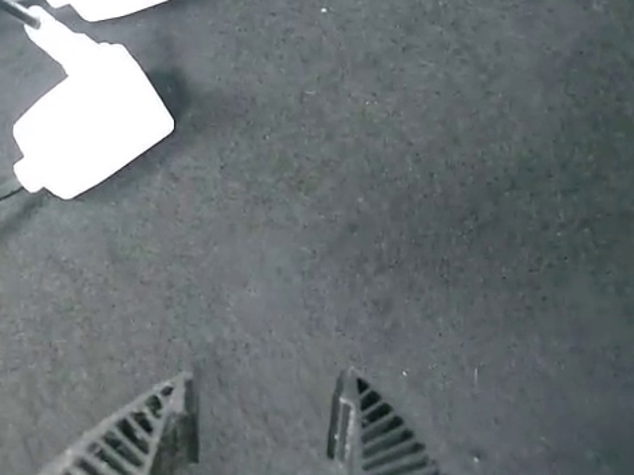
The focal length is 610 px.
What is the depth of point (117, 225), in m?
0.21
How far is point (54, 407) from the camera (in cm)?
21.2
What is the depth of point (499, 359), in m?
0.17
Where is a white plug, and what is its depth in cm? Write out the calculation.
Pixel: (104, 114)
Edges: (85, 190), (104, 43)
Span in the image = √((104 - 85)² + (190 - 43)²) = 148 px
Actual span ≈ 4.8 cm
Distance = focal length × actual span / span in the image = 610 × 4.8 / 148 = 19.8 cm
